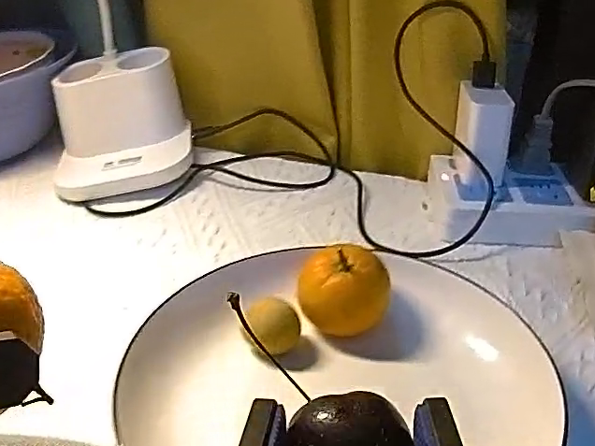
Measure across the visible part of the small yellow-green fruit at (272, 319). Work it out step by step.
Actual size ≈ 2.6 cm
Edge pixels: (259, 299), (291, 348)
Size in the image = √((291 - 259)² + (348 - 299)²) = 59 px
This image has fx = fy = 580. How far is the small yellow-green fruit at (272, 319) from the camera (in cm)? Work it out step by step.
Distance = focal length · actual size / size in the image = 580 · 2.6 / 59 = 25.6 cm
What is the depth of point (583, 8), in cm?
35.3
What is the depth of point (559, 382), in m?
0.217
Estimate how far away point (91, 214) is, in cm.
35.0
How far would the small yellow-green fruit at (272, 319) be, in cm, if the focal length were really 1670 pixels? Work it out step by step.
Distance = focal length · actual size / size in the image = 1670 · 2.6 / 59 = 73.6 cm
